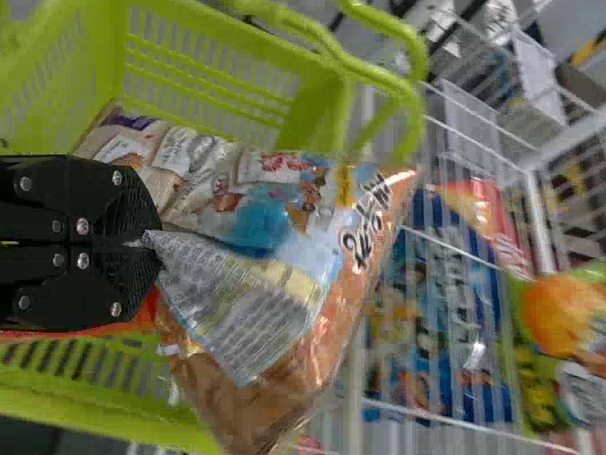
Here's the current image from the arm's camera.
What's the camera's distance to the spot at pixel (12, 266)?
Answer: Roughly 10.8 centimeters.
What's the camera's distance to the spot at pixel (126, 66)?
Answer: Roughly 43.8 centimeters.
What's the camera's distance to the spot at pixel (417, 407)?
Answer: Roughly 46.0 centimeters.
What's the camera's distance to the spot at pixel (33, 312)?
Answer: Roughly 11.6 centimeters.
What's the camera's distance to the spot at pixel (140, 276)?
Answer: Roughly 16.3 centimeters.
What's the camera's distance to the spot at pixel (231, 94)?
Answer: Roughly 44.8 centimeters.
